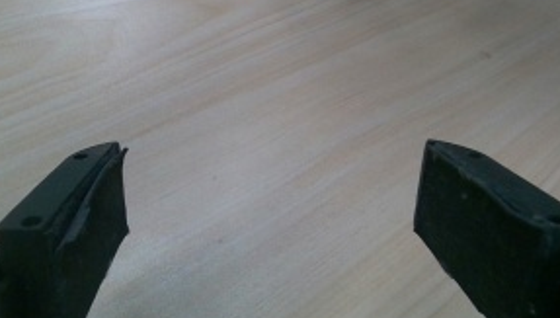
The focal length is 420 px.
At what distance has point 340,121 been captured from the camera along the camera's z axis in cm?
18.8

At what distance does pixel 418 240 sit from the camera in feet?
0.542

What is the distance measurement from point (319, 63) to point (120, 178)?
0.137 m

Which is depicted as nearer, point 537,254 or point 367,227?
point 537,254

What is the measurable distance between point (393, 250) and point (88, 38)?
15.2cm

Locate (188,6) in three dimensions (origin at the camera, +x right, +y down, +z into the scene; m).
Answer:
(-0.046, -0.076, 0.203)

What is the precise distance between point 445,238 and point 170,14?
6.29 inches

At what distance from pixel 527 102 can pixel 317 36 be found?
113 mm

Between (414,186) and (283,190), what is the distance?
56 mm

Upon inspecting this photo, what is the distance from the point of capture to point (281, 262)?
0.145 m

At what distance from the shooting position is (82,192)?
0.072 m

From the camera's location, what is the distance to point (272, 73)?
0.633 feet

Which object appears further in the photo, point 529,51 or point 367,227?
point 529,51

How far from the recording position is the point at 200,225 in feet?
0.471

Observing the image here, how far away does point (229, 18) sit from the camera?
206 millimetres

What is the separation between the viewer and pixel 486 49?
0.813ft

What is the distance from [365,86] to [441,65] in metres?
0.053

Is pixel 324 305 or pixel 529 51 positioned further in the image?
pixel 529 51

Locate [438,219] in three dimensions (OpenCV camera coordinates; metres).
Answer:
(0.034, 0.013, 0.097)

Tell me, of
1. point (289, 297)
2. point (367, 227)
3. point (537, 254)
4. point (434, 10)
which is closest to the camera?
point (537, 254)

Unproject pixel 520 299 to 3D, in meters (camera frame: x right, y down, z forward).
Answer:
(0.039, 0.023, 0.076)

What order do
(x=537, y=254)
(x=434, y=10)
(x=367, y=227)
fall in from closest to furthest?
(x=537, y=254), (x=367, y=227), (x=434, y=10)

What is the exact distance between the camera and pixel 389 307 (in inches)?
5.81
